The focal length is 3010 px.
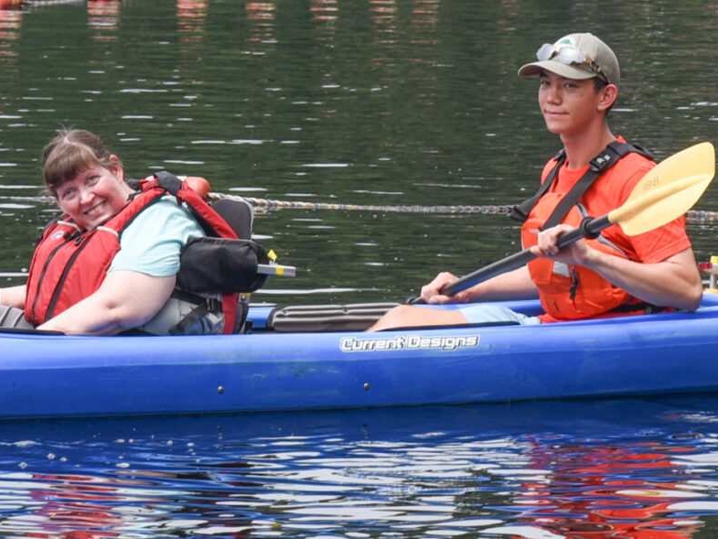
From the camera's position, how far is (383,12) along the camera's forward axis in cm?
5635

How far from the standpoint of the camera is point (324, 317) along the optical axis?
12476 mm

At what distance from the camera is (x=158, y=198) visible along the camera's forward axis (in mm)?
11179

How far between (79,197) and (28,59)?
2885cm

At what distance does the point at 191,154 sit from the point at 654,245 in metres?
14.8

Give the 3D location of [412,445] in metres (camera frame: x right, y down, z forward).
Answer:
(0.20, 0.65, 11.17)

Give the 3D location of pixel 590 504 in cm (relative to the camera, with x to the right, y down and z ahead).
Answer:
(73, 74, 956)

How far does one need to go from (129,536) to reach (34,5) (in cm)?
4989

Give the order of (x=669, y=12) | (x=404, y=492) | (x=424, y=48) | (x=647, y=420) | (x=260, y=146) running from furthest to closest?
(x=669, y=12)
(x=424, y=48)
(x=260, y=146)
(x=647, y=420)
(x=404, y=492)

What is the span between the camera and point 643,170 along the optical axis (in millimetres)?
11116

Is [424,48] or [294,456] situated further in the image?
[424,48]

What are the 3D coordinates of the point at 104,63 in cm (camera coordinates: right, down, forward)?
(-331, -268, 3915)

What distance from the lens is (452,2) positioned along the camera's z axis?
197ft

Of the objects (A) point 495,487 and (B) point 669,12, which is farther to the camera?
(B) point 669,12

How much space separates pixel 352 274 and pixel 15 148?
966cm

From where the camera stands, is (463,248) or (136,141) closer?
(463,248)

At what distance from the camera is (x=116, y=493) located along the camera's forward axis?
9866 mm

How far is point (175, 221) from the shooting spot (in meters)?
11.1

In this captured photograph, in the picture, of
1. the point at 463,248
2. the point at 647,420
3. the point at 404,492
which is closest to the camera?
the point at 404,492

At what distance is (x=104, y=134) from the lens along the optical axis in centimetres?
2778

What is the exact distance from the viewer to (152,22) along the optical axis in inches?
2030

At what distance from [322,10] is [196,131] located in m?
28.9

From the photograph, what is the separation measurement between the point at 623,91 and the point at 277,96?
3.87m
